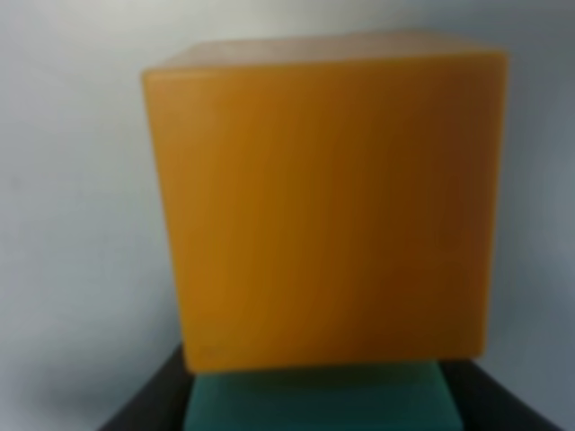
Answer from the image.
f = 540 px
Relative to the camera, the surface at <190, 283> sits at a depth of 8.0 cm.
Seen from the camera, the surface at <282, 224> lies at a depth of 7.7 cm.
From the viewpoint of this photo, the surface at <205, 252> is 7.8 cm away.
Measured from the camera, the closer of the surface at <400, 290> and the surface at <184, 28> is the surface at <400, 290>.
